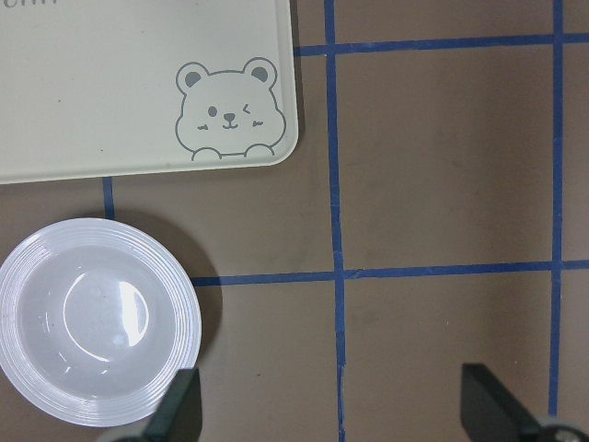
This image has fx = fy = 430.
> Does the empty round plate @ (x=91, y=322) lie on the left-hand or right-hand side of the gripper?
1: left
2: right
1
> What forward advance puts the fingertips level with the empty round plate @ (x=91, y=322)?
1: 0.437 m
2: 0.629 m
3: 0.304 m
3
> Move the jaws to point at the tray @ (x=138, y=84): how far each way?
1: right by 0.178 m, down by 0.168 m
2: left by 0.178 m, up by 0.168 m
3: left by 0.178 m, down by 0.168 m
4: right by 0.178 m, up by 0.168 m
2
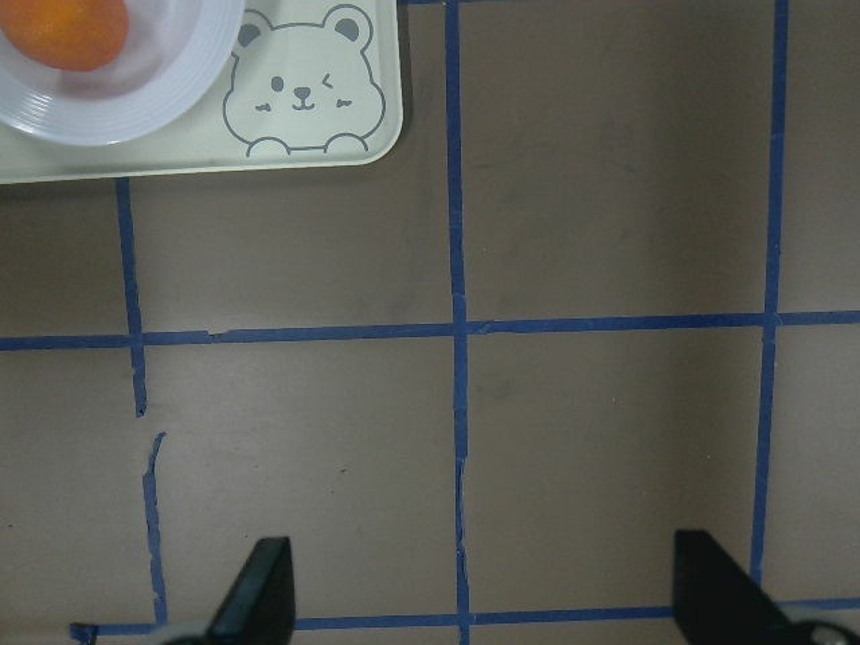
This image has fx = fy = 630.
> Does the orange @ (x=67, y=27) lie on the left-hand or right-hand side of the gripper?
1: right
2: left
2
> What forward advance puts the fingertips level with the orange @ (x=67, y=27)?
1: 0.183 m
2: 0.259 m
2
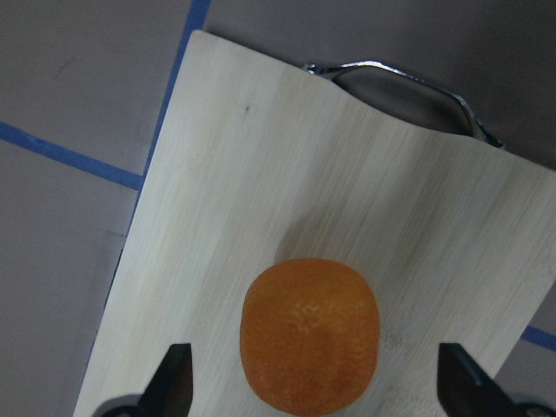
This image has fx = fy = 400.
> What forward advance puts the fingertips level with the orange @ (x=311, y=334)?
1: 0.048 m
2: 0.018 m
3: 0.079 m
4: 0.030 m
2
